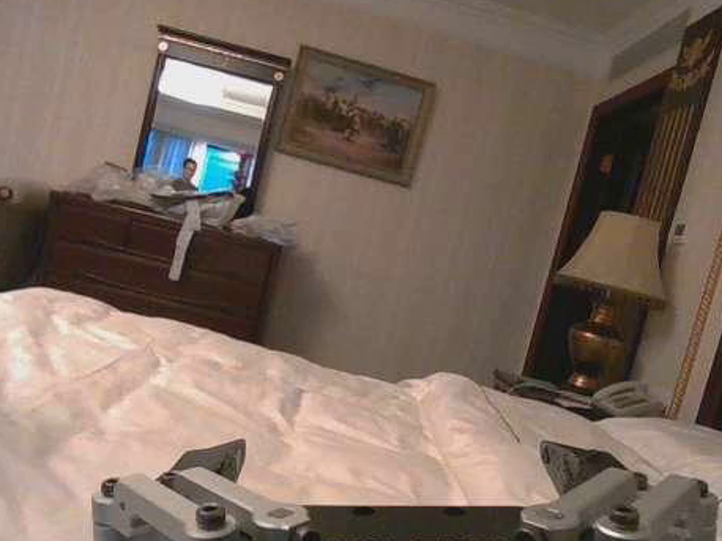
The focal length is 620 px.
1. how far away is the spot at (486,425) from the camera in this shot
121.7 cm
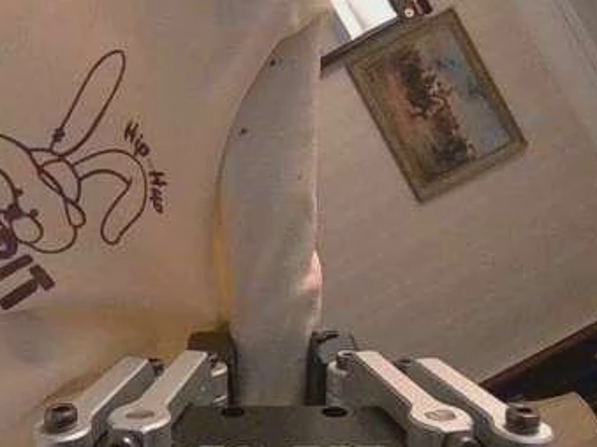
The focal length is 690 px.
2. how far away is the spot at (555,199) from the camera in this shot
369.3 cm
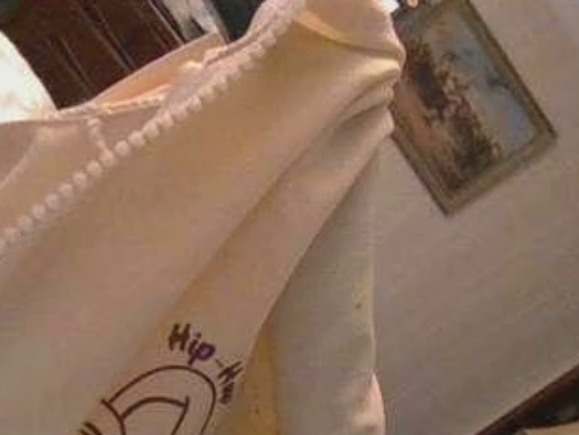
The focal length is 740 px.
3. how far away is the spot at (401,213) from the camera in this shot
354.5 cm
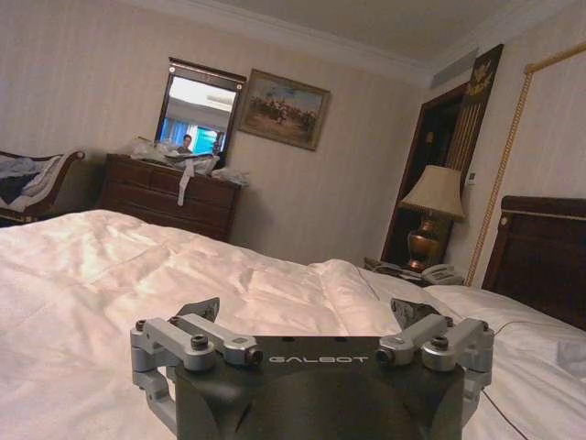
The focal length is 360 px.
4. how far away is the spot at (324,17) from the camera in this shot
323.6 cm
